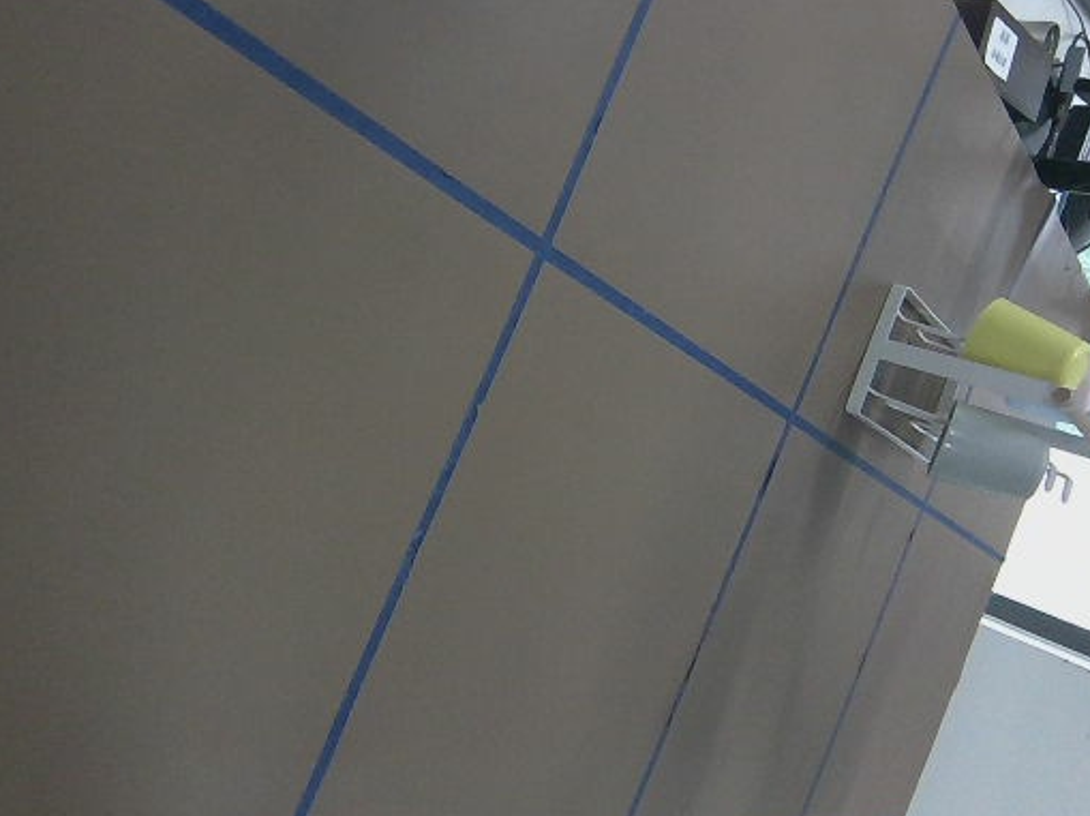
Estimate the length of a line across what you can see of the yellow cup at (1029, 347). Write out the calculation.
Physical size ≈ 5.3 cm
Opposite edges: (1018, 372), (1043, 320)
Size in pixels = √((1043 − 1018)² + (372 − 320)²) = 58 px
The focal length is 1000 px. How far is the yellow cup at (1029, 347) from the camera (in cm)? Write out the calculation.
Distance = focal length × physical size / size in pixels = 1000 × 5.3 / 58 = 91.4 cm
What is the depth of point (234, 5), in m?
0.427
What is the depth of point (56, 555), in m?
0.434
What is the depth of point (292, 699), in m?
0.550
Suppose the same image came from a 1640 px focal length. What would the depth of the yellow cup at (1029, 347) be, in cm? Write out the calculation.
Distance = focal length × physical size / size in pixels = 1640 × 5.3 / 58 = 149.9 cm
